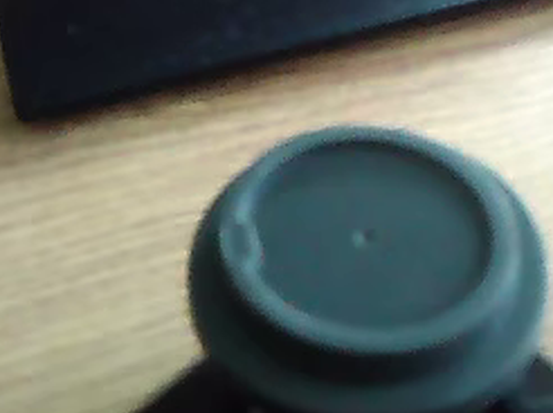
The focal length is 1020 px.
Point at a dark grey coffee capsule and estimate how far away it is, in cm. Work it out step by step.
Pixel: (367, 268)
Endpoints: (246, 387), (513, 197)
Apparent span = sqrt((513 - 246)^2 + (387 - 197)^2) = 328 px
Physical span: about 3.2 cm
Depth = focal length * physical span / apparent span = 1020 * 3.2 / 328 = 10.0 cm
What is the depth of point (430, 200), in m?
0.100
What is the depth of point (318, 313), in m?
0.091
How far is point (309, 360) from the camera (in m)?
0.090
